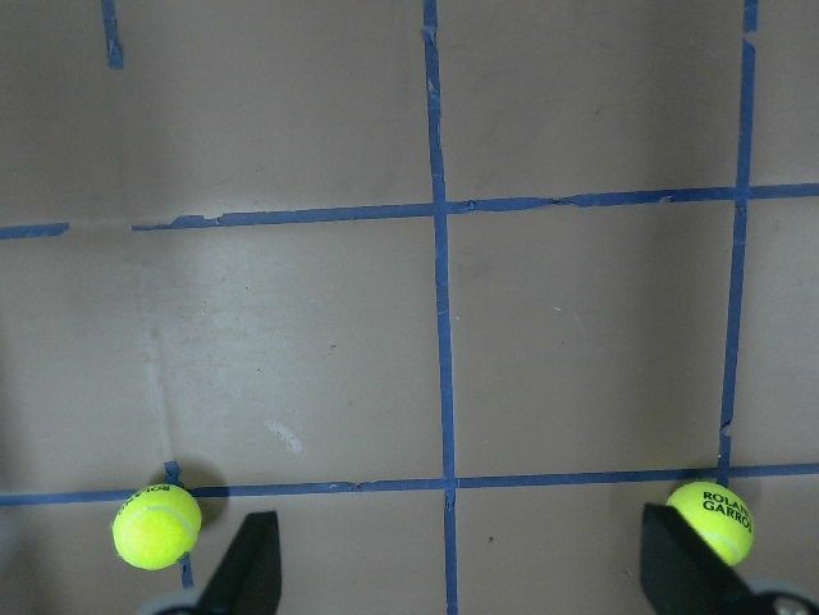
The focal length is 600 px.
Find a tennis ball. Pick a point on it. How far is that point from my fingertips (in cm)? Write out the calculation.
Where the fingertips would meet: at (455, 522), depth ≈ 16.0 cm
Tennis ball: at (158, 524), depth ≈ 47.5 cm
Forward = object depth - fingertip depth = 47.5 - 16.0 = 31.5 cm
Right of the fingertips ≈ -21.5 cm
Down from the fingertips ≈ 11.6 cm
Straight-line distance = sqrt(forward^2 + right^2 + down^2) = sqrt(31.5^2 + (-21.5)^2 + 11.6^2) = 39.9 cm
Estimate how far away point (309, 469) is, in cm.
52.3
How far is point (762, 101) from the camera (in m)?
0.451
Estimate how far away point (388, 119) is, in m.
0.460
